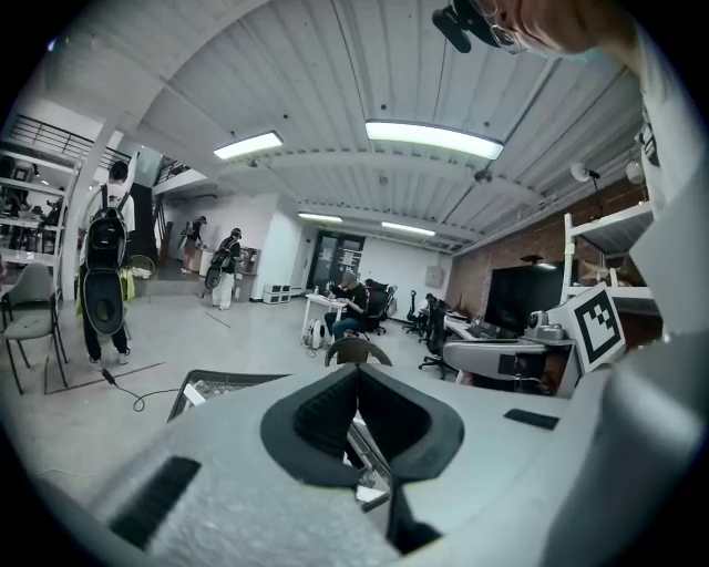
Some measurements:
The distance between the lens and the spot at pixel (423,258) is 4.80 meters.
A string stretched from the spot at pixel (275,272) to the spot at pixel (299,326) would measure 1.92 meters.
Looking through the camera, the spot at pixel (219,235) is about 3.90 meters away.
